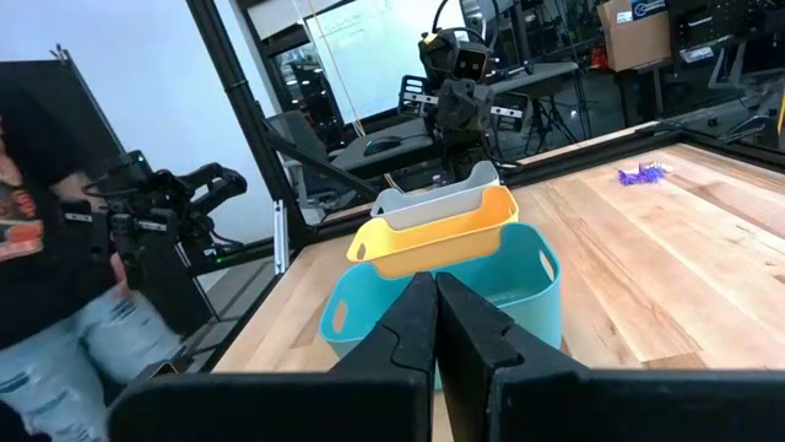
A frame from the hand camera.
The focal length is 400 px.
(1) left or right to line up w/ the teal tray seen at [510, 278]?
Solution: Right.
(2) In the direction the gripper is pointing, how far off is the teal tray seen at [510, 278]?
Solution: 0.275 metres.
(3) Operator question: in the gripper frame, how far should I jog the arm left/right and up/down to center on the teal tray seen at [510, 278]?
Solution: Right: 0.105 metres / down: 0.149 metres.
